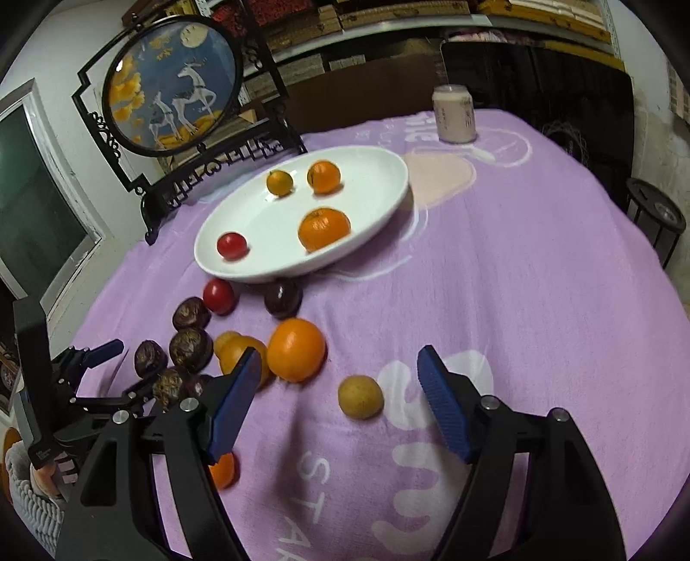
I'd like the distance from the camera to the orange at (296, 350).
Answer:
Close to 0.153 m.
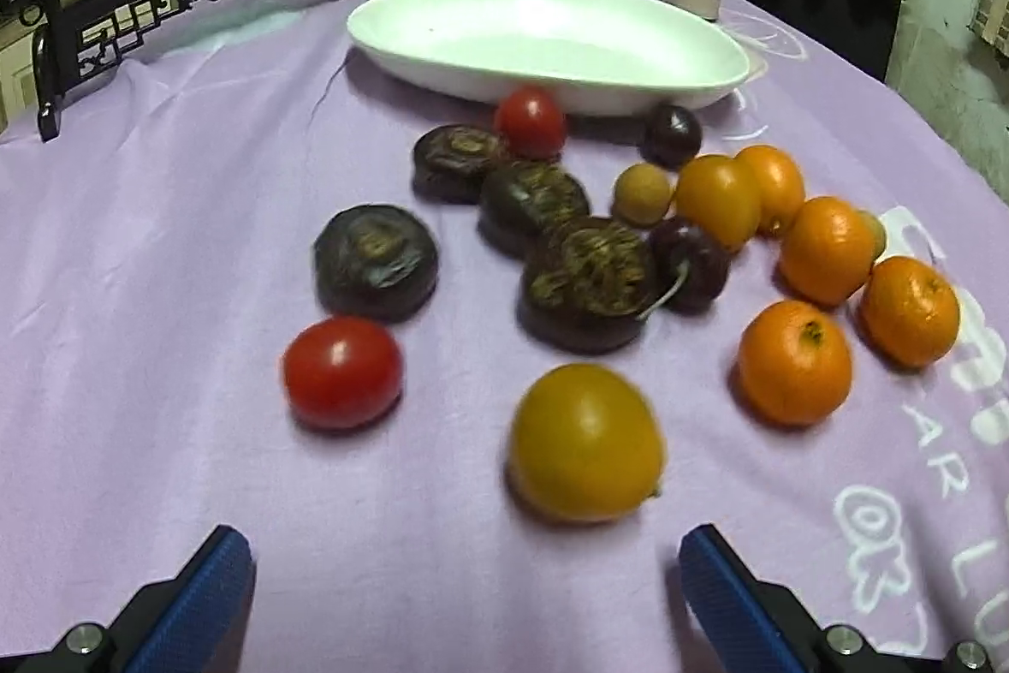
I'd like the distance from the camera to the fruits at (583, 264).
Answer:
Close to 0.144 m.
